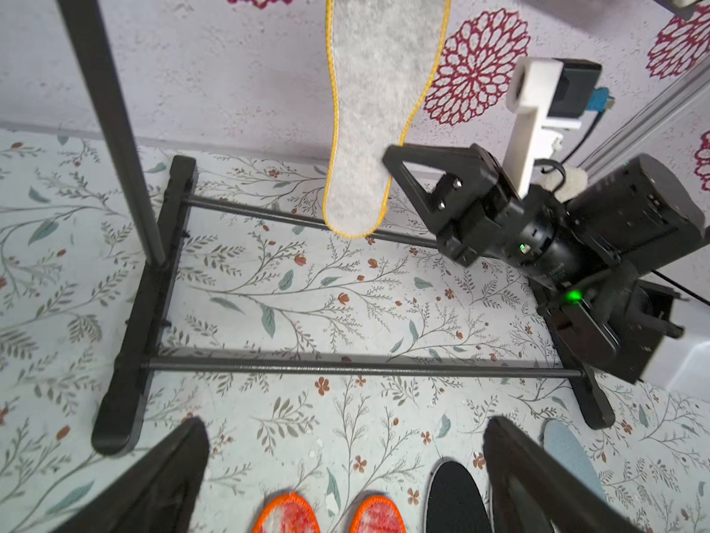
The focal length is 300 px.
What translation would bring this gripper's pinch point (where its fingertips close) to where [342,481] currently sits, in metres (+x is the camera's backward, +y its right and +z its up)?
(-0.191, -0.012, -0.143)

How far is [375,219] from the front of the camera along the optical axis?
287mm

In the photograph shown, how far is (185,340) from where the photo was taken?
0.996 feet

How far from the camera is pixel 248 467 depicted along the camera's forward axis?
26.9cm

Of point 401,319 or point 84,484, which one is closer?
point 84,484

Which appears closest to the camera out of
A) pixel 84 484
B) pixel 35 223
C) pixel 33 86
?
pixel 84 484

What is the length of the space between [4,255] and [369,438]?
0.40 metres

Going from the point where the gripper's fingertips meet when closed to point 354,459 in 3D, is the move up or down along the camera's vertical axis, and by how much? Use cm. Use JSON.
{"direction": "down", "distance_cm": 13.1}

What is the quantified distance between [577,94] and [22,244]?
0.50 meters

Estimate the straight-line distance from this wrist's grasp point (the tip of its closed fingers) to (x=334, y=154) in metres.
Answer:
0.21

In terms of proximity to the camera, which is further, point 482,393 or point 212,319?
point 482,393

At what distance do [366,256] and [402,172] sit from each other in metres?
0.19

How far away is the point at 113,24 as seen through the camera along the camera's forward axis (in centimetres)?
32.7

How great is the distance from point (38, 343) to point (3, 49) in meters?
0.32

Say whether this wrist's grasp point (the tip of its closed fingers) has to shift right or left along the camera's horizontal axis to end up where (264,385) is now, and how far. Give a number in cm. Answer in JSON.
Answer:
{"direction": "left", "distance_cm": 9.3}

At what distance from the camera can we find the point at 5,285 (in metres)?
0.28

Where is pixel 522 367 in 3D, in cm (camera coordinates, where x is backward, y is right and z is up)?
(-42.1, 23.5, -13.3)

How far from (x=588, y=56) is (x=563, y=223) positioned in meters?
0.42

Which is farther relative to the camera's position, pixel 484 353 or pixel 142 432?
pixel 484 353

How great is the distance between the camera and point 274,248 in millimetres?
387

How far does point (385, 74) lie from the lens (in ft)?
0.72

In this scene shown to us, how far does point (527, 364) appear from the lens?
1.398ft

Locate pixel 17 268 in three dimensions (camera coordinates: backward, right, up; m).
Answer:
(-0.287, -0.328, -0.001)

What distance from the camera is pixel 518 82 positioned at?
0.697ft

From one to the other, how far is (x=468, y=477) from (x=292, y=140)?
0.49m

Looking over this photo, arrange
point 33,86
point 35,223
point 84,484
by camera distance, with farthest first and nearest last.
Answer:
point 33,86
point 35,223
point 84,484

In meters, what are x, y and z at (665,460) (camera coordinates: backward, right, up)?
(-0.422, 0.436, -0.254)
